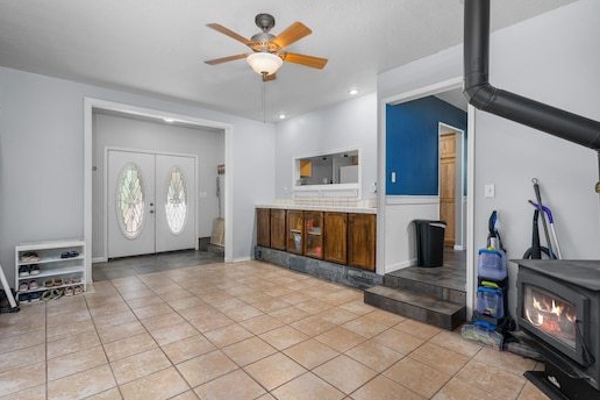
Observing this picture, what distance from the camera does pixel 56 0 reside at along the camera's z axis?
236cm

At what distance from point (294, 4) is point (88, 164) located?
3475mm

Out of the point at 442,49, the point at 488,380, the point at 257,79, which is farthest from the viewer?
the point at 257,79

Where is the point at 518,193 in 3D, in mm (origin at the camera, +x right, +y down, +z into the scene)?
(1935, -56, 2656)

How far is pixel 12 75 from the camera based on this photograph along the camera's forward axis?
3.64 meters

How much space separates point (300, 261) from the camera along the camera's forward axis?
4.86 meters

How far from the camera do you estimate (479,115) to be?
2859 mm

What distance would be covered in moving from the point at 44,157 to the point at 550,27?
5541mm

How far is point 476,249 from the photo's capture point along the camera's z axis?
2.90m

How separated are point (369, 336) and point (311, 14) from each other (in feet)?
9.20

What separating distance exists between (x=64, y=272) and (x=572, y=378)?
4.88 metres

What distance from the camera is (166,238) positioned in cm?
636

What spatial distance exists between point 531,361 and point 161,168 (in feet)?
21.0

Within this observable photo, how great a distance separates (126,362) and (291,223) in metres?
3.24

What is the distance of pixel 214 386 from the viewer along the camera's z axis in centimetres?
193

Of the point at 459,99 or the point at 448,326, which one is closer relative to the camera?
the point at 448,326

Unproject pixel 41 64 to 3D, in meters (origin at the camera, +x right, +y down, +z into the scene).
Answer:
(-3.02, -1.58, 3.51)

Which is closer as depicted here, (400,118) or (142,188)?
(400,118)

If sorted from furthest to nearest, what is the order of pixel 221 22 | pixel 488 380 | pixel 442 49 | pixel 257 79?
pixel 257 79 → pixel 442 49 → pixel 221 22 → pixel 488 380

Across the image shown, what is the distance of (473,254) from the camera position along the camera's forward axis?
2.90 metres

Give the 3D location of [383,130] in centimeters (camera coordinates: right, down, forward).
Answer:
(105, -87, 376)

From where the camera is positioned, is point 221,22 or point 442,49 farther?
point 442,49

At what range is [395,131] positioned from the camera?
3.90m
